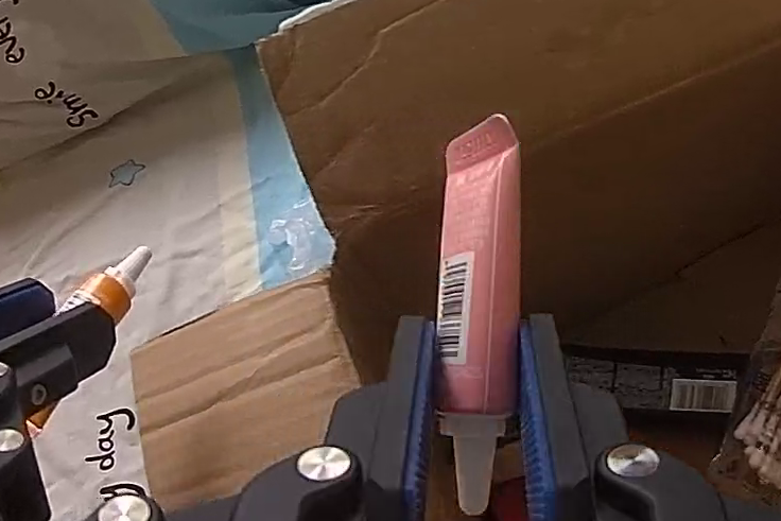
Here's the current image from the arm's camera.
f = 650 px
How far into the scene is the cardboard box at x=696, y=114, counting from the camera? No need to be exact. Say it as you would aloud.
Twenty-six centimetres
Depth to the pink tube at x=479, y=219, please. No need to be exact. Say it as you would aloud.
Twelve centimetres
